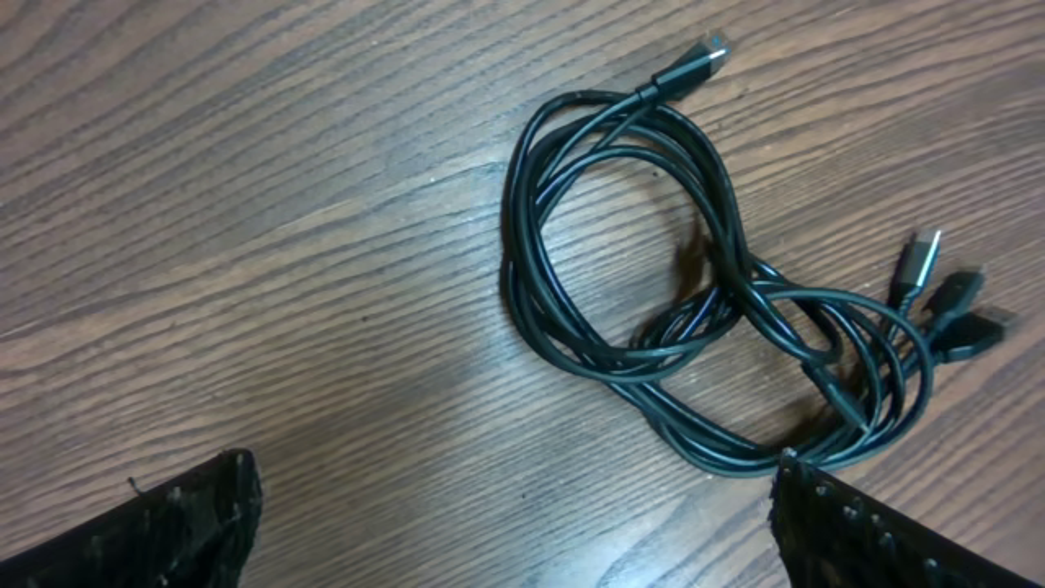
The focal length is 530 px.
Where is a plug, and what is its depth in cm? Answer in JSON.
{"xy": [977, 329], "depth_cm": 23.0}
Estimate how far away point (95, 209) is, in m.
0.19
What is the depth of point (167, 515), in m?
0.07
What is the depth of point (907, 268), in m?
0.23
